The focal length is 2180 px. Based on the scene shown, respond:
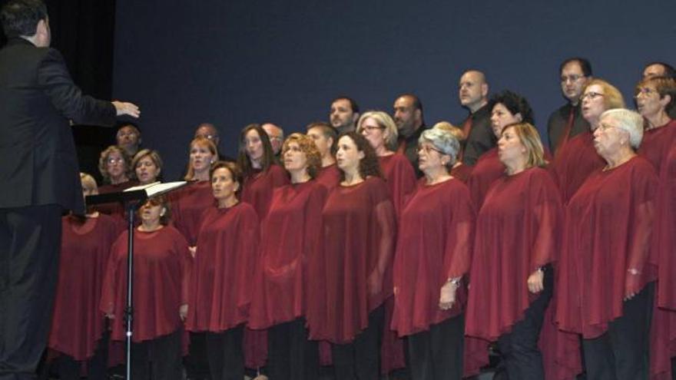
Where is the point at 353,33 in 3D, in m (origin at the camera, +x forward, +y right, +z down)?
(17.56, 0.13, -1.26)

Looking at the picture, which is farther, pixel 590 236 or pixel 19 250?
pixel 590 236

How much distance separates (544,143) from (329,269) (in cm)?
324

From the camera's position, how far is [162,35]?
19875mm

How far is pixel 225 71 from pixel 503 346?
8.54 metres

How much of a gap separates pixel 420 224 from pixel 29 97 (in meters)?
3.58

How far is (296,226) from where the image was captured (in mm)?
12711

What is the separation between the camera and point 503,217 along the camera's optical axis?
11055 mm

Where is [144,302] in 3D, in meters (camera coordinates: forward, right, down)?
(13.59, -1.20, 0.70)

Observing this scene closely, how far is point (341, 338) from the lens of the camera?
12.0 meters

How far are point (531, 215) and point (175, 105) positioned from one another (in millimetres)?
9060

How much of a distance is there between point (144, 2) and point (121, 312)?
263 inches

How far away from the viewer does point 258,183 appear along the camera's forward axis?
1387 centimetres

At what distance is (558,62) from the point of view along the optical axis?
603 inches

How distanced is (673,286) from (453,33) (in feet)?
21.7

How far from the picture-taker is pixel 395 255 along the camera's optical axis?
11.8 meters

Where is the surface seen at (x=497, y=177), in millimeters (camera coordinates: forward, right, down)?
(12047, 881, -68)

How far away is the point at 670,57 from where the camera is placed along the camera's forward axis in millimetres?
14398

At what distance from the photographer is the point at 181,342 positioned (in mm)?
13758

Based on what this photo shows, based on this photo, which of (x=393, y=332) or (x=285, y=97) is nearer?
(x=393, y=332)

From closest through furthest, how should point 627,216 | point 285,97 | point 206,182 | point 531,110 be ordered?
point 627,216 < point 531,110 < point 206,182 < point 285,97

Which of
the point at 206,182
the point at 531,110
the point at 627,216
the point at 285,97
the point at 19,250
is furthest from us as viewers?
the point at 285,97

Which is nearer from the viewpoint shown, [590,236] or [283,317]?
[590,236]
